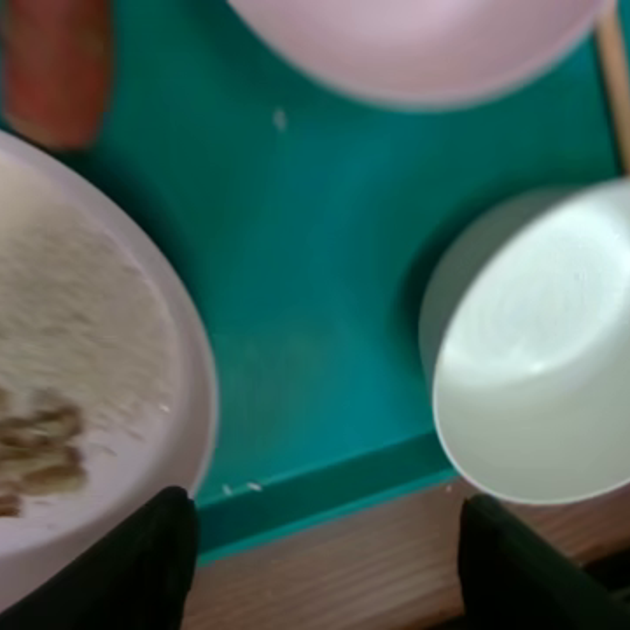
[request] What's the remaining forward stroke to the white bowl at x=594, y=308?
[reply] 5.5 inches along the approach axis.
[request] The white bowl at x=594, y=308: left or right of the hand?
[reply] right
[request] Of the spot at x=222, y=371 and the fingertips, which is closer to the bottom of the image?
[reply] The fingertips are nearer the bottom of the image than the spot at x=222, y=371.
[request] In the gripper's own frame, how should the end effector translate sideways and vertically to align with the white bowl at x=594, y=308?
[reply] You'd move 4.3 inches right and 1.1 inches down.
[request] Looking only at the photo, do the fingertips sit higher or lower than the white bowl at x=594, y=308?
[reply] In the photo, the fingertips appear lower than the white bowl at x=594, y=308.
